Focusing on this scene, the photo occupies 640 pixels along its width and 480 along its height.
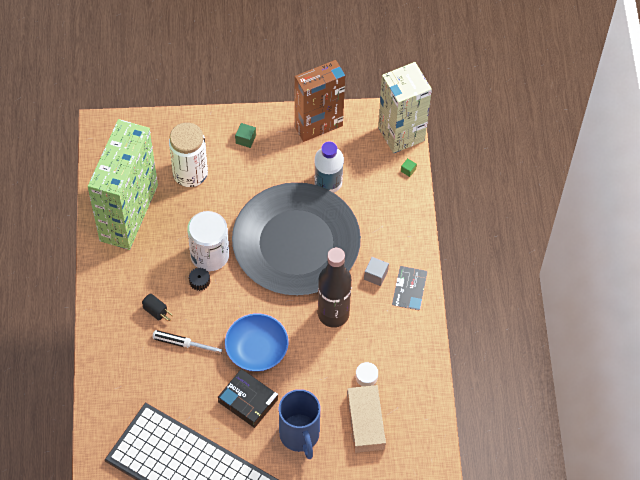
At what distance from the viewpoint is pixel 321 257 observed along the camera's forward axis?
3.119 meters

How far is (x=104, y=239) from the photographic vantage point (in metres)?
3.119

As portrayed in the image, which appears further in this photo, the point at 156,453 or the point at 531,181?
the point at 531,181

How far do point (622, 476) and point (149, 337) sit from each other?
3.172 feet

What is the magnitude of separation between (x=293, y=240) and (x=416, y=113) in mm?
341

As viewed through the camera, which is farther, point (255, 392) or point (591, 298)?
point (591, 298)

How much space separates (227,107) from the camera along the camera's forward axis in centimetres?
328.5

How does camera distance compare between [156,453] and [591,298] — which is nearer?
[156,453]

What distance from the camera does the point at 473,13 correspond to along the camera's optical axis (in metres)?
4.438

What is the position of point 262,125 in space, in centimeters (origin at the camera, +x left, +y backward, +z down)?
(11.5, -326.5, -22.9)

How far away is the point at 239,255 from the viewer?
122.08 inches

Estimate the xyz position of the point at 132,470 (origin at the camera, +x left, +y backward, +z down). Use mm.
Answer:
(333, -2897, 409)

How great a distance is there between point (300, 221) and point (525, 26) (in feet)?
4.914

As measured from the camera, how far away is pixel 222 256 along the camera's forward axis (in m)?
3.072

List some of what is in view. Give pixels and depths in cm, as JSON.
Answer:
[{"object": "jar", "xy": [188, 154], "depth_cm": 308.8}, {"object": "screwdriver", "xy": [182, 341], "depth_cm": 301.3}]

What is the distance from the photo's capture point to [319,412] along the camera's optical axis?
2848 millimetres

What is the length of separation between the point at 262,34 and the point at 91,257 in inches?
56.49

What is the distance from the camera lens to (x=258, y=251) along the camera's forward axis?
312.1 centimetres
